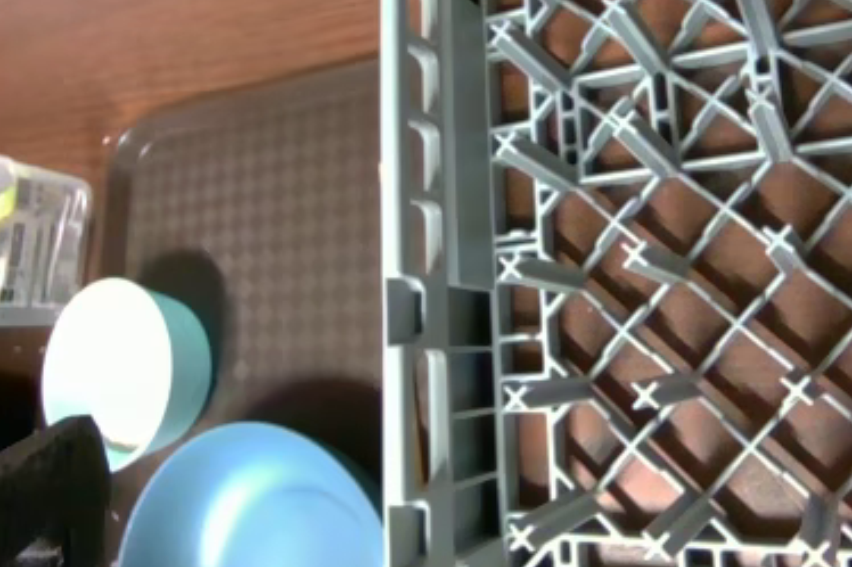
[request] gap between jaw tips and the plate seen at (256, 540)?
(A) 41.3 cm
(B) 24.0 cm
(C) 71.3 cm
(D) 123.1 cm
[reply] (A) 41.3 cm
